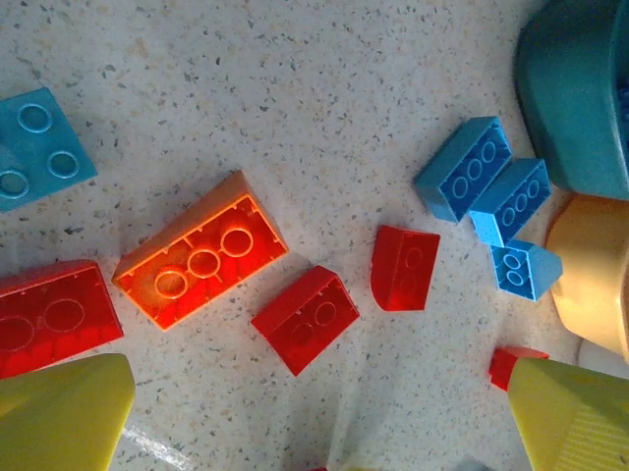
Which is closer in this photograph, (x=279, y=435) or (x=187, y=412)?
(x=187, y=412)

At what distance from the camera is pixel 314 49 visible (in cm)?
18.9

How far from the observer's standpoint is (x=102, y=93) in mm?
147

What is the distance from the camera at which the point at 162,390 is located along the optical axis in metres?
0.183

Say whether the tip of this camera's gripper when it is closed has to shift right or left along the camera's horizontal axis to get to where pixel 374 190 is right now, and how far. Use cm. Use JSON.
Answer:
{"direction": "right", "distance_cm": 3.4}

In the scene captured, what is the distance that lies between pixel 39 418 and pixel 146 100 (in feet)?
0.418

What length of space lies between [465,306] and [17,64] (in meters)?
0.296

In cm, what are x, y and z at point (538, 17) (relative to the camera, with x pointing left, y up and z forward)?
(-15.0, 14.7, 25.4)

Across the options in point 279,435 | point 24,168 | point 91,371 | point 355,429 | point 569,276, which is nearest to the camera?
point 91,371

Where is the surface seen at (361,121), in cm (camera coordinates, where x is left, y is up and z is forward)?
(-2.6, 6.3, 21.1)

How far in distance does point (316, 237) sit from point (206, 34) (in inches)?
4.36

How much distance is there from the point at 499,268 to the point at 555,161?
9.0 cm

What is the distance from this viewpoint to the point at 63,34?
13.7 cm

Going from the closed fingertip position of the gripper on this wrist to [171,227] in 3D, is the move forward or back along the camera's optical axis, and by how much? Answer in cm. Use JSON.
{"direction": "forward", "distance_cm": 7.1}

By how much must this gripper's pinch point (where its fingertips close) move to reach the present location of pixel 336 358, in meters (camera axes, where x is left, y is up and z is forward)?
(-0.012, -0.042, 0.143)

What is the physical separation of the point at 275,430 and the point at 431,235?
0.147 metres

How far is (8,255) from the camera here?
0.142m

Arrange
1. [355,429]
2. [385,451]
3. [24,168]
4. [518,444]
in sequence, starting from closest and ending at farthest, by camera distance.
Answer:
[24,168], [355,429], [385,451], [518,444]

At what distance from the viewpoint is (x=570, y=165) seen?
0.272 m

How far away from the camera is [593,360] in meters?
0.394

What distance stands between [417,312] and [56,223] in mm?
217

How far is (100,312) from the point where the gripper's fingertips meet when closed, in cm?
9.8

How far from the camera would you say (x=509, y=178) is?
0.269m

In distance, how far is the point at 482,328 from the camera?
311 millimetres

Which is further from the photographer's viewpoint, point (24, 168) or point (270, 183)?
point (270, 183)

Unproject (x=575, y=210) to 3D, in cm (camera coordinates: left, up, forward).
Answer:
(-22.1, 2.1, 32.0)

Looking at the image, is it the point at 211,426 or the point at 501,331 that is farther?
the point at 501,331
